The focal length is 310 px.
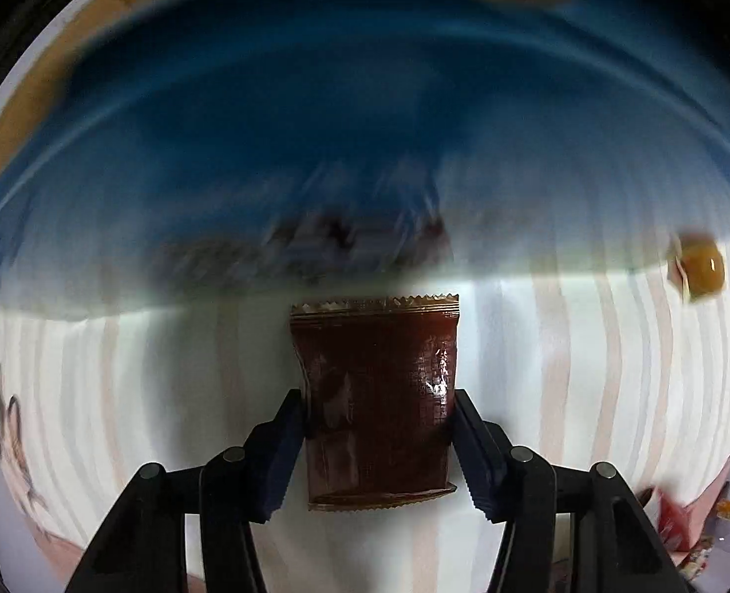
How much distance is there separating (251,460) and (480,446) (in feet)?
0.20

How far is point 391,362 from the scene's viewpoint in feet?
0.31

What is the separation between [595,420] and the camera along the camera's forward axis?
0.376ft

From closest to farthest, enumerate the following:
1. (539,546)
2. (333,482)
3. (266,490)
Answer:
(539,546), (266,490), (333,482)

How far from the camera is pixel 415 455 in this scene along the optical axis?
3.60 inches

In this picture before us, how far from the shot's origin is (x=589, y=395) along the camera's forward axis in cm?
11.7

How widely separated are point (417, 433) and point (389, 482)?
0.02 m

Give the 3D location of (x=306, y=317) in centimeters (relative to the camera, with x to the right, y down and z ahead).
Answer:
(-1.9, 0.7, 9.7)

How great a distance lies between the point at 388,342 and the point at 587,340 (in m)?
0.11

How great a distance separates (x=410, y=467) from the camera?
3.58 inches

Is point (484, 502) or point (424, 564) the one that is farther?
point (424, 564)

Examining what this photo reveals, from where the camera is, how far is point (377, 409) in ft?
0.30

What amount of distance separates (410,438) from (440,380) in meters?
0.02

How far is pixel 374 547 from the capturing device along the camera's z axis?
0.10 metres

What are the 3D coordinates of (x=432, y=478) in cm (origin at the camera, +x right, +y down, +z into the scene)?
(2.3, 6.3, 9.0)

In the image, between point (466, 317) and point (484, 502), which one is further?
point (466, 317)

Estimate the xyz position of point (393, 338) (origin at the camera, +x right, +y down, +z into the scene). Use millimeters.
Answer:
(9, 13, 95)

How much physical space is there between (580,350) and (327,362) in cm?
12.3

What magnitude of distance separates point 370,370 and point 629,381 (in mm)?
153

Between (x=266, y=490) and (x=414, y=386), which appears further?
(x=414, y=386)

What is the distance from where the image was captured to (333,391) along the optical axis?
0.09 metres

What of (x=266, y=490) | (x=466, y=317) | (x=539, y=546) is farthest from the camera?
(x=466, y=317)

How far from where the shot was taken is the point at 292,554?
3.73 inches
